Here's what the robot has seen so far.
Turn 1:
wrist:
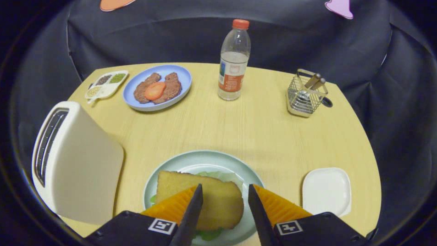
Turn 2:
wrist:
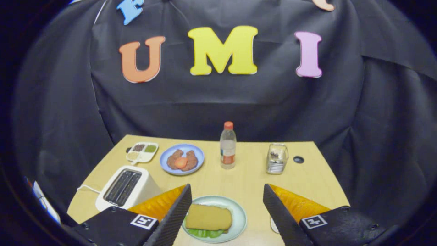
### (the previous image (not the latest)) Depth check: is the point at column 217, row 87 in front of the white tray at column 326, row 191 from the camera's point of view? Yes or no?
No

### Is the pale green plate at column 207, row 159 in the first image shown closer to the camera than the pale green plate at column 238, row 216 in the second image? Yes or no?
Yes

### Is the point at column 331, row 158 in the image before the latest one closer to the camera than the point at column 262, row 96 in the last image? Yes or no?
Yes

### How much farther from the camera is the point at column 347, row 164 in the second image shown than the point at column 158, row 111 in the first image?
12.9 inches

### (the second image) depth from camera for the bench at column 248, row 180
21.0 inches

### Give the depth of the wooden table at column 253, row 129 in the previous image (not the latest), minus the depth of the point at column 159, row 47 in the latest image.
-13.5 inches

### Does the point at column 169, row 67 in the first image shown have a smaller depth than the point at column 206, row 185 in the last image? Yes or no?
Yes

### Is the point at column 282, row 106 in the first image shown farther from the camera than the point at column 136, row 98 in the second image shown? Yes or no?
No

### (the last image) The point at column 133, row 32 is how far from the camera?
23.9 inches

